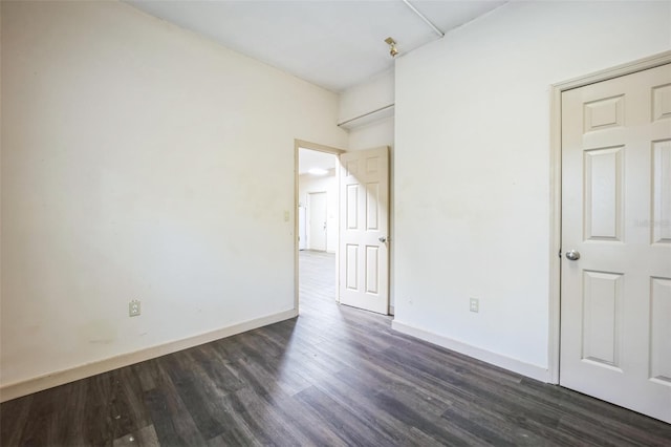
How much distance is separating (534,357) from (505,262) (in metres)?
0.70

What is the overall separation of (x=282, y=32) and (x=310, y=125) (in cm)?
112

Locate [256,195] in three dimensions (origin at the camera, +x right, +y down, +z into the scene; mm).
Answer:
(-860, -302, 3035)

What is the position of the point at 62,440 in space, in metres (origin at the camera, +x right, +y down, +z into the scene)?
(-1.45, 1.15, 1.49)

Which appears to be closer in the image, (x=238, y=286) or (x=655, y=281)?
(x=655, y=281)

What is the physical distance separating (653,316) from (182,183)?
138 inches

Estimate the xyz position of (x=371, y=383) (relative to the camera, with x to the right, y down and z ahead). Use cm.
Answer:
(26, 114, 199)

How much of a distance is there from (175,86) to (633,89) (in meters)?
3.35

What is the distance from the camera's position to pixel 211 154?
2.69m

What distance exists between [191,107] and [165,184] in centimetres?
75

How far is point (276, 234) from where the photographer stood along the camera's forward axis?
3197mm

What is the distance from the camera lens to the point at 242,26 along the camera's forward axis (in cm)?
247

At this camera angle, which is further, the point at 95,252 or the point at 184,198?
the point at 184,198

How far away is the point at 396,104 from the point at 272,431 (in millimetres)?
2947

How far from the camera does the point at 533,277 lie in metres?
2.08

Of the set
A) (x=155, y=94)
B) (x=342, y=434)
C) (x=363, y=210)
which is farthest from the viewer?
(x=363, y=210)

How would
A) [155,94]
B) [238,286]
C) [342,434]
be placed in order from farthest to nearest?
[238,286]
[155,94]
[342,434]

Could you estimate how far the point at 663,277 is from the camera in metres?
1.62

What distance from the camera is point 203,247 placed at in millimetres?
2664

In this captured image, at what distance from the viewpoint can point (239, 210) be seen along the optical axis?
9.53 ft

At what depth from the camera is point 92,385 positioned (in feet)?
6.49

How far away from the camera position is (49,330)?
196 cm
